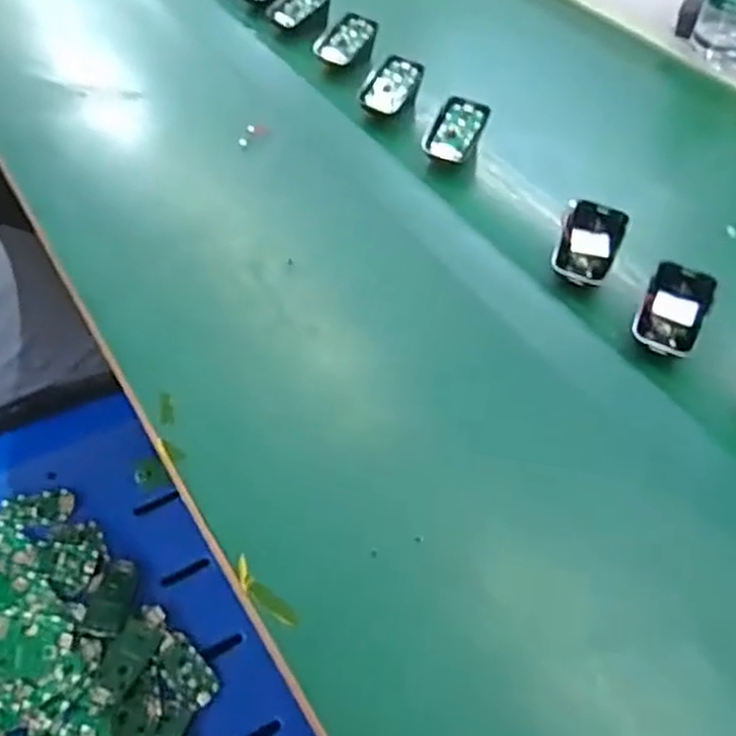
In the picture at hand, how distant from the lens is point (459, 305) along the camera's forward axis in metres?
0.587

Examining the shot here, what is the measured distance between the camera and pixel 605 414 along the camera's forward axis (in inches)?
20.12

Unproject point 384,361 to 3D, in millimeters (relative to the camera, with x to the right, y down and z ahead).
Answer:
(14, -6, 602)

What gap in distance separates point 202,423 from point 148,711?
21.8 centimetres

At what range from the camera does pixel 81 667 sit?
1.900 feet

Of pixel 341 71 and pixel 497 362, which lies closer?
pixel 497 362

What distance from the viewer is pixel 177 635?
604mm

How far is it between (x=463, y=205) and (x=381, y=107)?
0.452ft

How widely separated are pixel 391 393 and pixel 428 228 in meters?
0.146

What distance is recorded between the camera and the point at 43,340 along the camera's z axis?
627mm

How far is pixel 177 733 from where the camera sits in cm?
56.2

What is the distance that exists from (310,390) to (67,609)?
267mm

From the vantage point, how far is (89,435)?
682 mm

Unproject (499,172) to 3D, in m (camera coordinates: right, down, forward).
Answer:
(0.123, -0.185, 0.666)

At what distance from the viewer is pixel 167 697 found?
22.63 inches

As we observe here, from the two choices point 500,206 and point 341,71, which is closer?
point 500,206

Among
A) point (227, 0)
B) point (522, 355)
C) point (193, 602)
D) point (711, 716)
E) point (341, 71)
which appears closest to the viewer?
point (711, 716)

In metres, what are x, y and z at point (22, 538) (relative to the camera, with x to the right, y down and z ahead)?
(-0.303, 0.148, 0.643)

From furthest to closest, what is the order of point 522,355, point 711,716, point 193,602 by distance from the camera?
1. point 193,602
2. point 522,355
3. point 711,716

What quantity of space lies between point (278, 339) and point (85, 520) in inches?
9.65

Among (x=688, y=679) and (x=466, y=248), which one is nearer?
(x=688, y=679)

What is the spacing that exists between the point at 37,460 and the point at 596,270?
0.521 metres

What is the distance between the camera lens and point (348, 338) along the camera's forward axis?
0.609m
